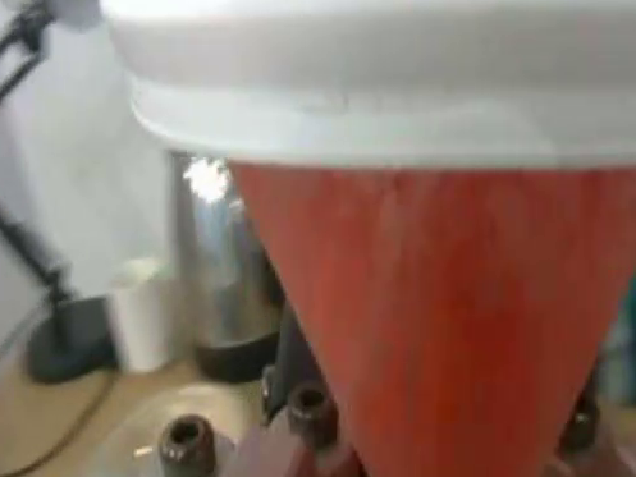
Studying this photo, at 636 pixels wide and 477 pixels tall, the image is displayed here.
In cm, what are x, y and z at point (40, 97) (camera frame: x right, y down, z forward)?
(-46.4, -17.6, 108.3)

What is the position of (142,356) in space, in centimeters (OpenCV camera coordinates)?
(-21.6, 11.0, 78.7)

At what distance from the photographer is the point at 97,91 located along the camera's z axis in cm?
99.0

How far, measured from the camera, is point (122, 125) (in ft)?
3.225

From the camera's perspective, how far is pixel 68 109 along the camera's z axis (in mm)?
1048

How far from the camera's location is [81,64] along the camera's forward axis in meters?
0.993

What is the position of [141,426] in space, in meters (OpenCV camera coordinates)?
(-0.202, 0.163, 0.726)

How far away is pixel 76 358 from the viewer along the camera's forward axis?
0.838m

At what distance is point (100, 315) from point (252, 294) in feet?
0.974

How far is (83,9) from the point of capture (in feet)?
2.242

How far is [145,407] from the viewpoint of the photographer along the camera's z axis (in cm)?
76.5

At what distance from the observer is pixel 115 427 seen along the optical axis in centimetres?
74.5

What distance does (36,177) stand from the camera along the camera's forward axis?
1.165 metres
